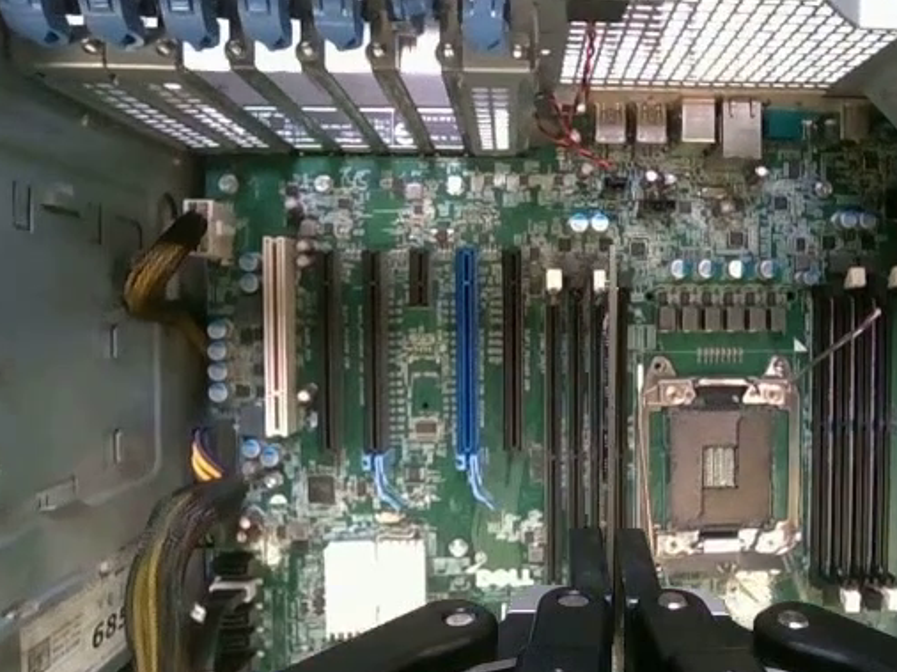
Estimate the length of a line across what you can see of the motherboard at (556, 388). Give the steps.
Physical span ≈ 31.0 cm
Opposite edges: (209, 411), (887, 367)
Span in pixels = √((887 − 209)² + (411 − 367)²) = 679 px
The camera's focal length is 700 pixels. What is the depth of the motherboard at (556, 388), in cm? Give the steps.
Distance = focal length × physical span ÷ span in pixels = 700 × 31.0 ÷ 679 = 32.0 cm
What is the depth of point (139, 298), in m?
0.24
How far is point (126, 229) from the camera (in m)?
0.26
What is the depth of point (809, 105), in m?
0.30
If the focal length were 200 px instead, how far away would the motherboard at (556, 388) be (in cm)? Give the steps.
Distance = focal length × physical span ÷ span in pixels = 200 × 31.0 ÷ 679 = 9.1 cm
